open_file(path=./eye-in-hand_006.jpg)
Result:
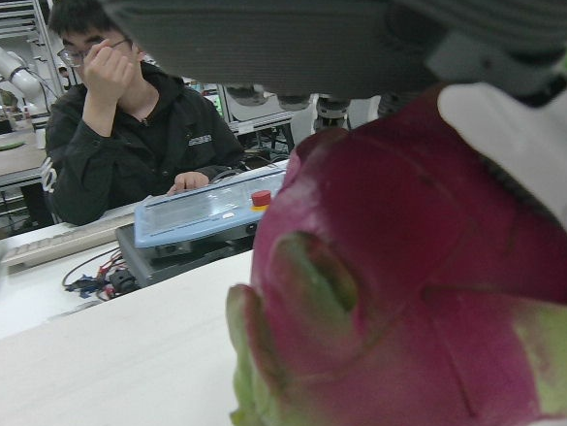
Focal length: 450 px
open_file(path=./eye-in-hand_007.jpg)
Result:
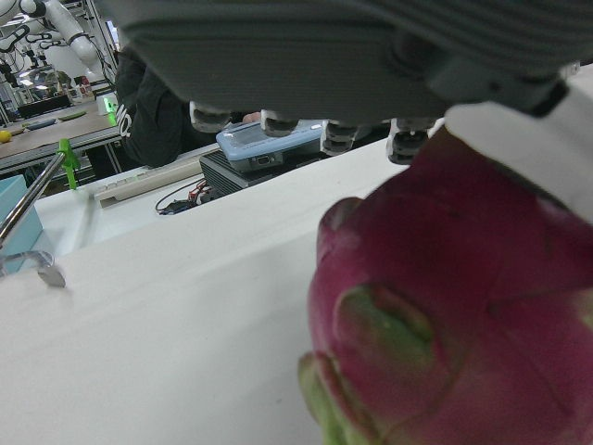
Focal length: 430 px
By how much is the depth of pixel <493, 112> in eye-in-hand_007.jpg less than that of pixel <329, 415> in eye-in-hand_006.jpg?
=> 0.9 inches.
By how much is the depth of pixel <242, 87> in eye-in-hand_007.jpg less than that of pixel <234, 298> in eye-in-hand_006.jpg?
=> 1.0 inches.
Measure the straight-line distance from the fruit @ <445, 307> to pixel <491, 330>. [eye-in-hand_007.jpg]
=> 0.4 inches.
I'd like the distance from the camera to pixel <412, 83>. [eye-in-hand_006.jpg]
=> 3.8 inches.
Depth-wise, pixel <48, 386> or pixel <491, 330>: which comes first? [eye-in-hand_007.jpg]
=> Pixel <491, 330>.
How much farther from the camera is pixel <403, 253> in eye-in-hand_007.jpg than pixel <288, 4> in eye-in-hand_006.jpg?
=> 0.9 inches.
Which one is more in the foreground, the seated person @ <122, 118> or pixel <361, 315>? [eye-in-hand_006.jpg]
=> Pixel <361, 315>.
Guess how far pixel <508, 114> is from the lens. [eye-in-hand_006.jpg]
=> 2.9 inches.
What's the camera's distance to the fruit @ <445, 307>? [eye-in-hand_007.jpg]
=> 3.6 inches.
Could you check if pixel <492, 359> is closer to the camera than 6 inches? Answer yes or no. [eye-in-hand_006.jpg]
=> Yes.
